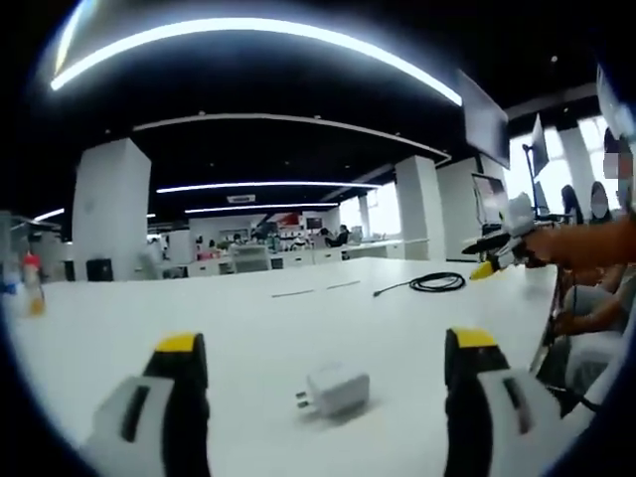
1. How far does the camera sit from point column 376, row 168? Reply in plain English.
Point column 376, row 168 is at a depth of 530.4 cm.
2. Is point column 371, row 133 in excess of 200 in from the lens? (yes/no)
No.
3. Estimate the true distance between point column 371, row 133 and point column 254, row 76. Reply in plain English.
A string stretched from point column 371, row 133 to point column 254, row 76 would measure 238.9 cm.
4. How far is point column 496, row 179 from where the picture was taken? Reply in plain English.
Point column 496, row 179 has a depth from the camera of 79.7 cm.
